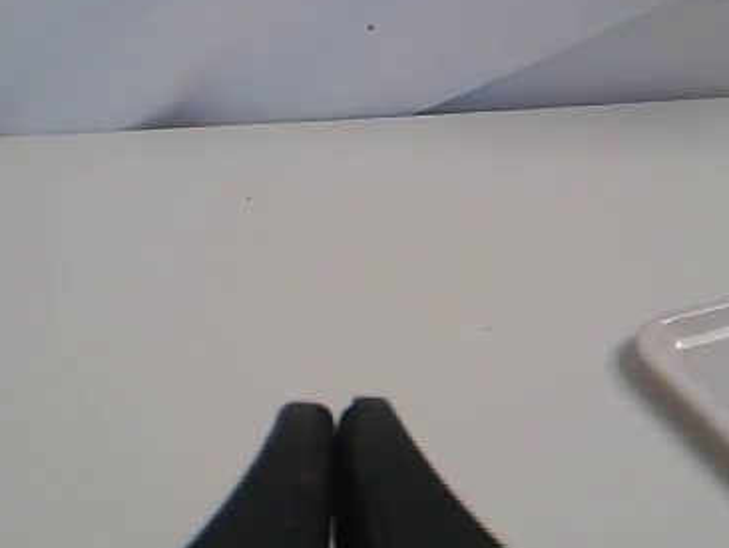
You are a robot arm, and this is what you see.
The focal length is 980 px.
Operator: Distance of the spot at pixel (32,74) from the lens in inches? Roughly is fine. Just the number.
Robot: 26
Operator: Distance of the spot at pixel (602,244) from the lens in inches? Roughly is fine. Just the number.
Robot: 21
Operator: Distance of the spot at pixel (198,196) from the lens in inches? Roughly is fine. Just the number.
Robot: 24
Operator: Distance of the spot at pixel (584,501) from the lens in inches? Roughly is fine. Just the number.
Robot: 15
Operator: Distance of the spot at pixel (718,303) from the lens in inches? Roughly is fine. Just the number.
Robot: 19
Operator: Distance of the spot at pixel (317,393) from the lens in inches? Roughly is fine. Just the number.
Robot: 17
Operator: What is the Euclidean distance between the spot at pixel (718,303) and the spot at pixel (317,393) in inches? Roughly is fine. Just the number.
Robot: 8
Operator: How much distance lies between the spot at pixel (6,369) and the spot at pixel (32,74), point to point in inches? Roughly is fine. Just the number.
Robot: 11
